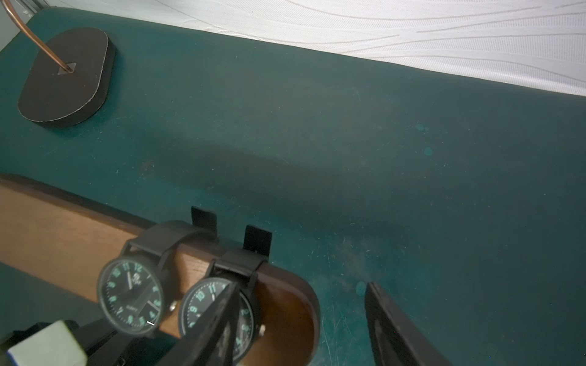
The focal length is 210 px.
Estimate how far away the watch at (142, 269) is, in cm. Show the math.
Physical span ≈ 3.4 cm
Endpoints: (117, 257), (178, 288)
Span in the image = √((178 − 117)² + (288 − 257)²) = 68 px
Distance from the camera = focal length × physical span / span in the image = 210 × 3.4 / 68 = 10.5 cm
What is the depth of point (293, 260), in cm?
26.6
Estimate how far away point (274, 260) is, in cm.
26.5
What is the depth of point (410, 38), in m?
0.375
